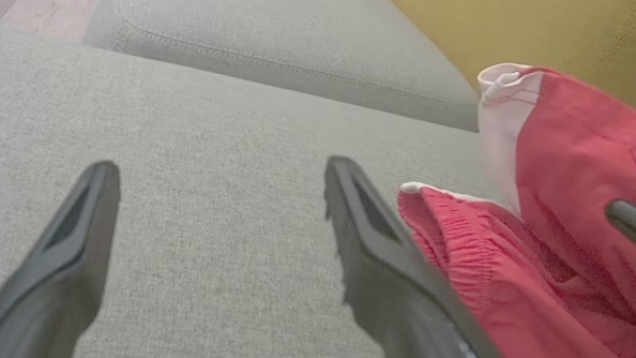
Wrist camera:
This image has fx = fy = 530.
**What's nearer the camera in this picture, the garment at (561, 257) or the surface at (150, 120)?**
That would be the garment at (561, 257).

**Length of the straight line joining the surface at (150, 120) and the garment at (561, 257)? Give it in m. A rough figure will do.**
approx 0.25m

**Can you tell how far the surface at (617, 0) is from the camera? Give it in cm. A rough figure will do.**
Estimated at 69cm.

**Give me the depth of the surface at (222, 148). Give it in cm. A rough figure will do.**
Close to 35cm.

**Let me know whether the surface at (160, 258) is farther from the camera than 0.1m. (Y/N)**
Y.

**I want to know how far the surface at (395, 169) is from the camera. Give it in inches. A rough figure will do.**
I'd say 16in.

